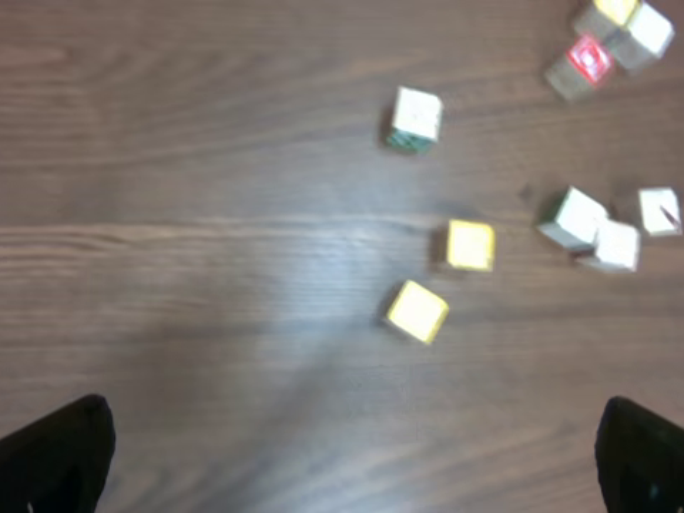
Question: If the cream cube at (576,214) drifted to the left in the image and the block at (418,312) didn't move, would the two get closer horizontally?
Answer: yes

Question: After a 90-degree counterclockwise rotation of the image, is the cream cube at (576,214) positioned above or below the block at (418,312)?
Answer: above

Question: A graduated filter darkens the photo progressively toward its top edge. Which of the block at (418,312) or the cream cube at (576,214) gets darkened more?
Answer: the cream cube

